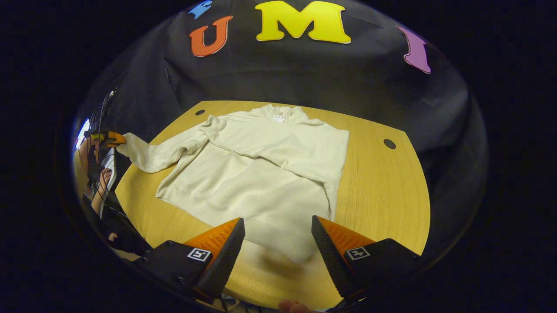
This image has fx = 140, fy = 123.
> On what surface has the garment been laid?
A light wooden table
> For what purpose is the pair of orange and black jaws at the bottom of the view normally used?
Gripping and moving objects
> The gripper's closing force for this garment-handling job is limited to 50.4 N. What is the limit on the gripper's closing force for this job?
The closing force is limited to 50.4 N.
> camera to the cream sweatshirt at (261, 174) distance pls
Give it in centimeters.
Estimated at 32.2 cm.
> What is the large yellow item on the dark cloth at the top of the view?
A letter M
